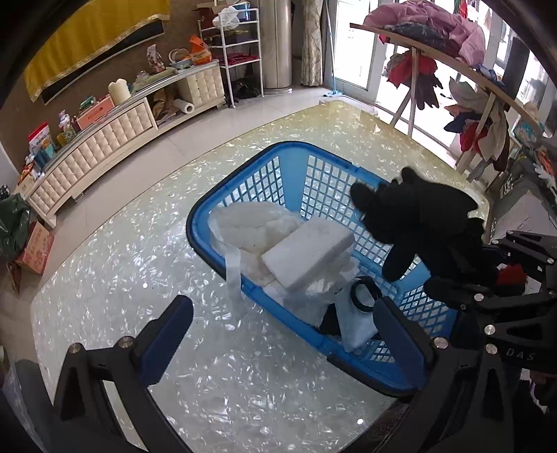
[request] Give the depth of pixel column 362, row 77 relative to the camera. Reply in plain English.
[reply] About 1382 mm from the camera.
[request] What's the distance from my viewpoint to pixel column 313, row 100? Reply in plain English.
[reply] Estimated at 1458 mm.
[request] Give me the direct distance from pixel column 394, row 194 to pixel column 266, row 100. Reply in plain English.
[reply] They're about 1684 mm apart.
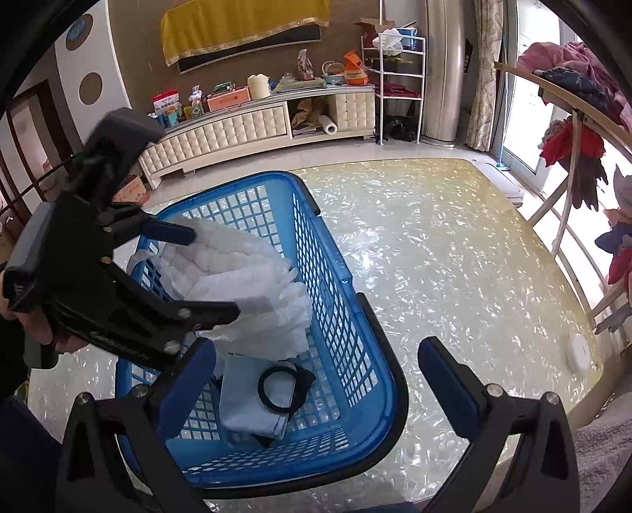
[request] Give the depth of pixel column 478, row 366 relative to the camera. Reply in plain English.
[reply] About 205 mm from the camera.
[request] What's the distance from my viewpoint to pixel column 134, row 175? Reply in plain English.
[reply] Estimated at 1233 mm.
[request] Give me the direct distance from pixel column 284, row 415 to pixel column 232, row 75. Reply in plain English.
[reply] They're about 1844 mm apart.
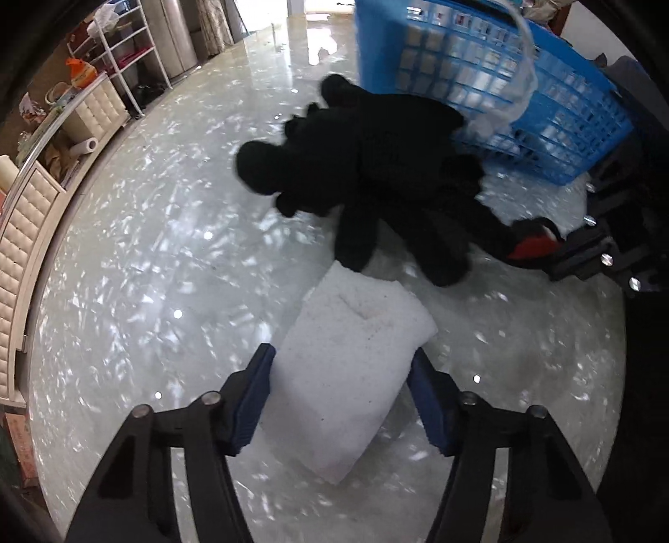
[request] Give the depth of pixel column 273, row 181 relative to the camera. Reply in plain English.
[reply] About 91 mm from the camera.
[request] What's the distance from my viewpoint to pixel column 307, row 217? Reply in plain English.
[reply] Estimated at 135 mm.
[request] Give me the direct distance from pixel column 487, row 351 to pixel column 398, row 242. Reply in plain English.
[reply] They're about 74 mm apart.
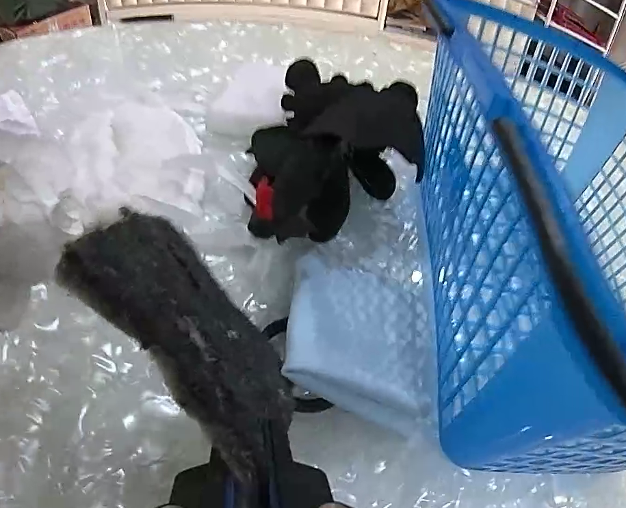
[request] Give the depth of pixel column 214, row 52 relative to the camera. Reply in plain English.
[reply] About 393 mm from the camera.
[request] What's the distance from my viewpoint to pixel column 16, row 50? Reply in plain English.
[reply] Estimated at 418 mm.
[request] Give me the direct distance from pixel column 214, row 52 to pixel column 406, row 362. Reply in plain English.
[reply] They're about 366 mm apart.
